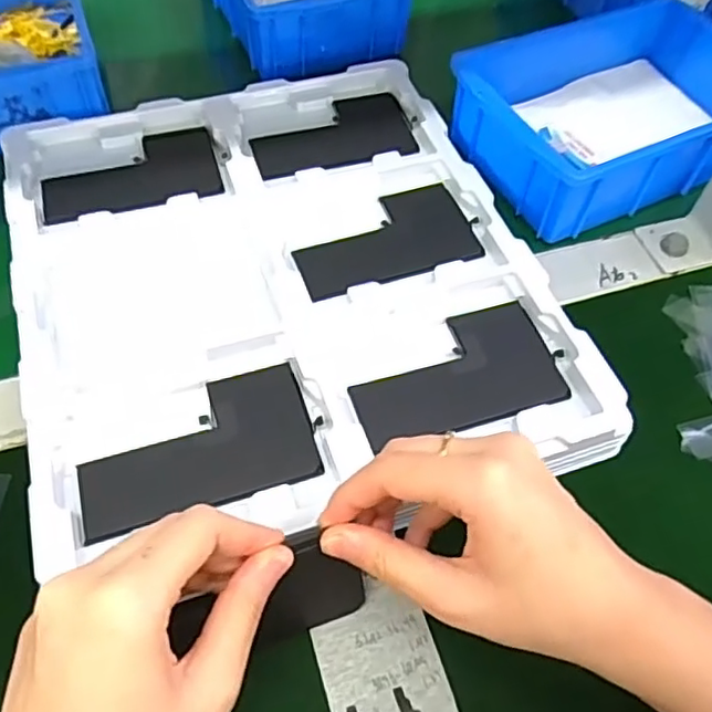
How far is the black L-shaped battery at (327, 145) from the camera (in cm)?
44.2
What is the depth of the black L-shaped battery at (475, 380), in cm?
34.0
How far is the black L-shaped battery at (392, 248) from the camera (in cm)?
39.2
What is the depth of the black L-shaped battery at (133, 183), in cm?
42.1
